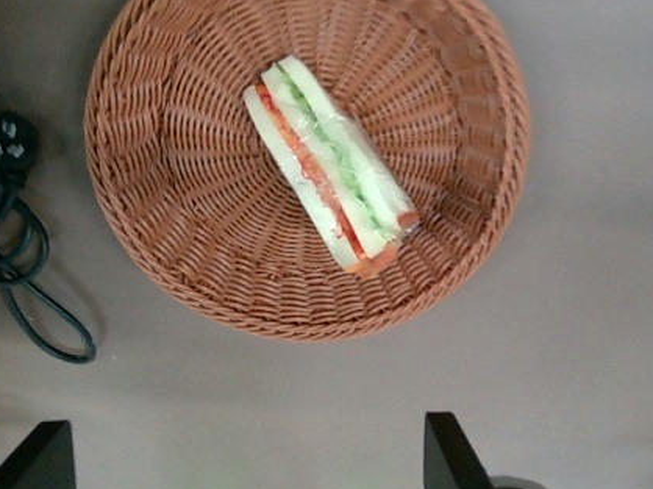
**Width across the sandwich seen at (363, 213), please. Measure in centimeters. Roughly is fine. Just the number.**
5

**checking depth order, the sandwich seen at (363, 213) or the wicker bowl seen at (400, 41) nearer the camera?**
sandwich

